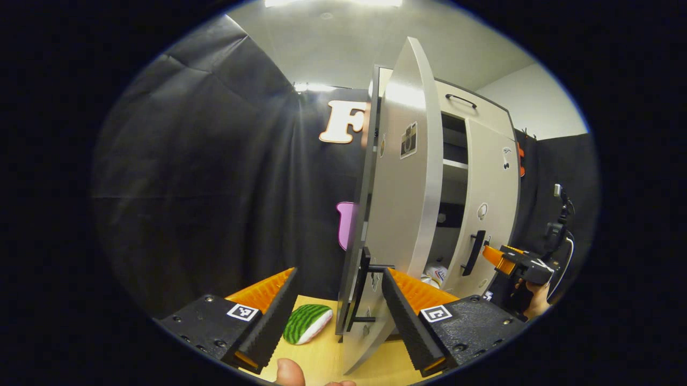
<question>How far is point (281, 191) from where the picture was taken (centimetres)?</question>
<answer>74.2 cm</answer>
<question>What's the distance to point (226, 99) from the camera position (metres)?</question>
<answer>0.356 m</answer>
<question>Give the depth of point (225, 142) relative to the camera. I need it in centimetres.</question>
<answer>41.0 cm</answer>
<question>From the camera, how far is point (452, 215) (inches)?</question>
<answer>23.8 in</answer>
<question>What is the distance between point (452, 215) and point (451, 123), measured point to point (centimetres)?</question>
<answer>42.2 cm</answer>
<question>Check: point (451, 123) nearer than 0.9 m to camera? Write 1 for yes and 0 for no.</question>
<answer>1</answer>
